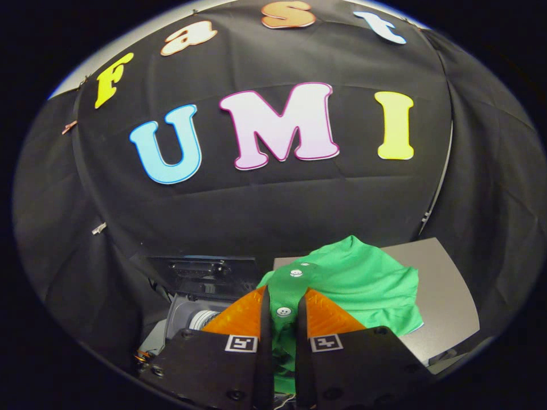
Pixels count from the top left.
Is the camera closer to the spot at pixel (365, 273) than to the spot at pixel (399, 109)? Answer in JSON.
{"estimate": true}
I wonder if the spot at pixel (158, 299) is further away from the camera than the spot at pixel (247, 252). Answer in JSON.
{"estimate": true}
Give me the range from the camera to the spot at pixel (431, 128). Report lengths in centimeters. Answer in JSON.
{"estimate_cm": 46.0}
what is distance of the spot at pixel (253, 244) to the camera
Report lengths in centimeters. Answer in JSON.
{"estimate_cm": 81.8}
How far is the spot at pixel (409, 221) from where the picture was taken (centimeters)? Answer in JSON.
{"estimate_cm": 73.1}
